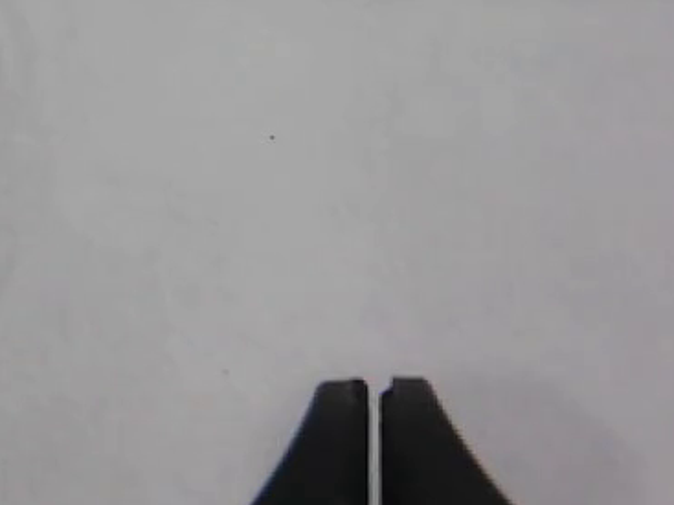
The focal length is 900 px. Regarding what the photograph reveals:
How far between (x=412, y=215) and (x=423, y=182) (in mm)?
14

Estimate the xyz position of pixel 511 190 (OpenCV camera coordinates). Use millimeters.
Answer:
(57, -20, 290)

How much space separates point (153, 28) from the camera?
0.985ft

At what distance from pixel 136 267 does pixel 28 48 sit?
8.8cm

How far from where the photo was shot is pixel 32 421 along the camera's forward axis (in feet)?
0.718

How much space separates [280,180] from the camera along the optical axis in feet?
0.898

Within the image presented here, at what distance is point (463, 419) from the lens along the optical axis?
240mm

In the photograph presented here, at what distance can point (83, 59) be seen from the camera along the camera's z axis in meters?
0.286

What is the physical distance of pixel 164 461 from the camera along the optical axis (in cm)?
21.9

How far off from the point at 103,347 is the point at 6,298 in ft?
0.093

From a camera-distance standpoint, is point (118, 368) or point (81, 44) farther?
point (81, 44)

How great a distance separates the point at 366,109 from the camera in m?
0.298

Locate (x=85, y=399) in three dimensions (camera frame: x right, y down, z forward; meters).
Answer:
(-0.060, 0.035, 0.224)

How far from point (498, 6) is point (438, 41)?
0.120 ft

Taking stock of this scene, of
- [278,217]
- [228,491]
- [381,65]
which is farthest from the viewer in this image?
[381,65]

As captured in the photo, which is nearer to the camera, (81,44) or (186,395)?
(186,395)

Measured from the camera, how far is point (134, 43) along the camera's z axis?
11.60 inches

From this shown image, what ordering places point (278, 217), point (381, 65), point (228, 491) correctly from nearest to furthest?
1. point (228, 491)
2. point (278, 217)
3. point (381, 65)

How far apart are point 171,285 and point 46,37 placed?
0.100m

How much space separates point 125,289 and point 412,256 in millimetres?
82

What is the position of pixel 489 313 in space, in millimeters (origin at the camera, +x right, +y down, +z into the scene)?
(44, 17, 261)

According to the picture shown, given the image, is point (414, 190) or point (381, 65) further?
point (381, 65)

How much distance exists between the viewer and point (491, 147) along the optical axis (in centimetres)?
29.9
